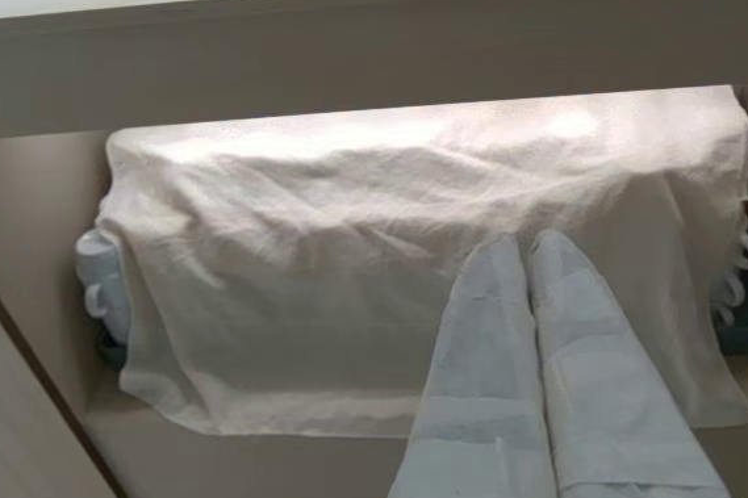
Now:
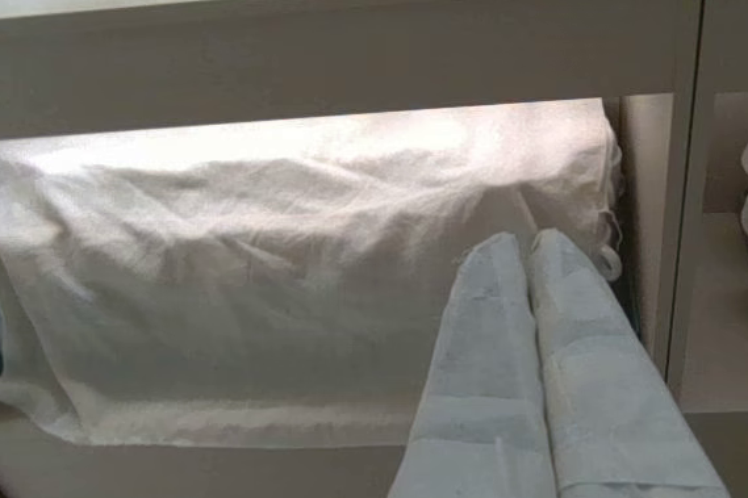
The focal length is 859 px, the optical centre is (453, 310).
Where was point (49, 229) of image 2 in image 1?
[178, 218]
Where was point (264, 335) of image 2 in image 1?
[396, 325]
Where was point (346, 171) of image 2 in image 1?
[479, 160]
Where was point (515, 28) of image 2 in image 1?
[718, 9]
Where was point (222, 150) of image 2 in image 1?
[352, 139]
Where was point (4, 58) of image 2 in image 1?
[196, 40]
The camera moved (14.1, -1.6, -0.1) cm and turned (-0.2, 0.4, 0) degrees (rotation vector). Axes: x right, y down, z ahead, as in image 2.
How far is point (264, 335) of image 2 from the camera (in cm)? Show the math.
In image 1: (396, 325)
Lens distortion: small
Corrected for the turn = (396, 325) rotated by (0.2, -0.4, 0) degrees = (390, 322)
Shift in x = 390 − 264 = 126 px
Pixels from centre = 390 − 453 = -63 px
Depth = (focal length × move right − pixels from centre × move ahead) / shift = (859 × 14.1 − (-63) × (-0.1)) / 126 = (12111.9 − 6.3) / 126 = 12105.6 / 126 = 96.1 cm
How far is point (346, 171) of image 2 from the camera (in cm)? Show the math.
In image 1: (479, 160)
Lens distortion: small
Corrected for the turn = (479, 160) rotated by (0.2, -0.4, 0) degrees = (473, 157)
Shift in x = 473 − 346 = 127 px
Pixels from centre = 473 − 453 = 20 px
Depth = (focal length × move right − pixels from centre × move ahead) / shift = (859 × 14.1 − 20 × (-0.1)) / 127 = (12111.9 − (-2)) / 127 = 12113.9 / 127 = 95.4 cm
